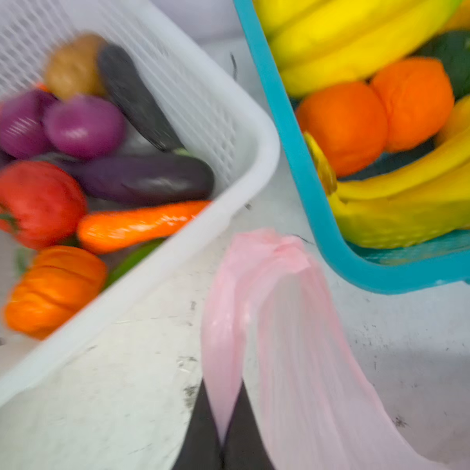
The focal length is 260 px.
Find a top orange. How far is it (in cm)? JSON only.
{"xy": [413, 89], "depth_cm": 20.6}
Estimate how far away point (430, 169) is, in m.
0.201
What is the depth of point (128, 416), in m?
0.221
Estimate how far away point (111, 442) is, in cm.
21.7
